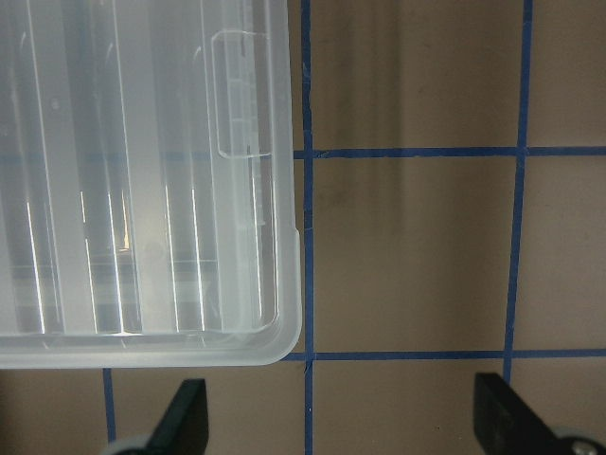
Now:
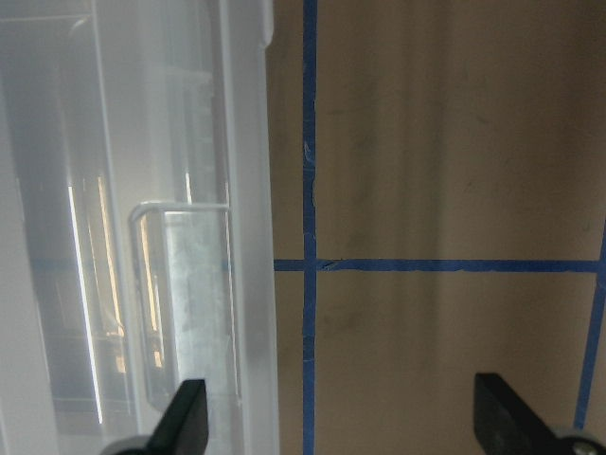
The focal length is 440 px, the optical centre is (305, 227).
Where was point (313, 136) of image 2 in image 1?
[309, 59]
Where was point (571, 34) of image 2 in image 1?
out of view
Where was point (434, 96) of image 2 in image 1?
[392, 28]
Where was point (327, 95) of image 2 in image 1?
[318, 29]
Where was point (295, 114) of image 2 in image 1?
[296, 42]
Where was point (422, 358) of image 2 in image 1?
[392, 226]
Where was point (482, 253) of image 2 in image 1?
[432, 143]
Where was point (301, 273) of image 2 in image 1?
[302, 160]
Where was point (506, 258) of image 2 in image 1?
[449, 146]
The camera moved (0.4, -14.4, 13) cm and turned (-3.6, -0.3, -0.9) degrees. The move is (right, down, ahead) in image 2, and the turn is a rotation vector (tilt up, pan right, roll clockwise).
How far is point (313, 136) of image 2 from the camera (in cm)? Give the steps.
In image 1: (309, 59)
Lens distortion: small
Corrected for the turn = (309, 59) rotated by (3.6, 0.3, 0.9) degrees = (314, 27)
Shift in y = 27 − 136 = -109 px
Pixels from centre = 27 − 227 = -200 px
Depth = (focal length × move down − pixels from centre × move ahead) ÷ shift = (440 × (-14.4) − (-200) × 13) ÷ (-109) = (-6336 − (-2600)) ÷ (-109) = -3736 ÷ (-109) = 34.3 cm
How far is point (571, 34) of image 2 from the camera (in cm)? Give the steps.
In image 1: out of view, so can't triangulate
Depth by eye ≈ 31.9 cm
